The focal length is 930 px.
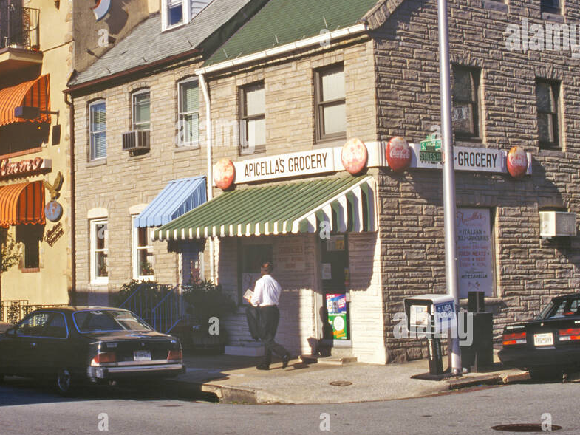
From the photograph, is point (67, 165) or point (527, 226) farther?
point (67, 165)

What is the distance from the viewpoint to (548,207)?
2063 cm

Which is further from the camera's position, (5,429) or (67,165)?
(67,165)

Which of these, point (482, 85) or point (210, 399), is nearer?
point (210, 399)

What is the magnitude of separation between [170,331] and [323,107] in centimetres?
617

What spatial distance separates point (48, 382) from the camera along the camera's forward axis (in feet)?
52.9

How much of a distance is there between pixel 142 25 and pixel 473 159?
1218 centimetres

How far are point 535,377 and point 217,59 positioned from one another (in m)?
9.92

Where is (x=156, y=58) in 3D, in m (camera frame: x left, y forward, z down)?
(3.36, 23.00, -4.00)

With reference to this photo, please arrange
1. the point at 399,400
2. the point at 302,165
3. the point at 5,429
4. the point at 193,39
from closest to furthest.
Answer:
the point at 5,429 < the point at 399,400 < the point at 302,165 < the point at 193,39

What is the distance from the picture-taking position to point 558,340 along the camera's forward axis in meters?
15.0

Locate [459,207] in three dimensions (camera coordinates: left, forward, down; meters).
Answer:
(-3.37, 18.88, -0.20)

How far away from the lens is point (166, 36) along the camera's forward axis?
24.4m

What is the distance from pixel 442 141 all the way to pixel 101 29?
13653mm

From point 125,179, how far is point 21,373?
848 centimetres

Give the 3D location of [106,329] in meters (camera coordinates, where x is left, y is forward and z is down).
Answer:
(3.03, 15.22, 1.86)

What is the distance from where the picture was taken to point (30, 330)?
16170 millimetres

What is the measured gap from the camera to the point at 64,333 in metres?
15.2

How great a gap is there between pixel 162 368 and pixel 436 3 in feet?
31.5

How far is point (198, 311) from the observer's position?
68.0ft

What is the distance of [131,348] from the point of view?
1479 centimetres

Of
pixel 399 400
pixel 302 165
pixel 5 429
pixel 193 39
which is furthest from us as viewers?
pixel 193 39

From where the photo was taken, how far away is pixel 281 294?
19.3 m
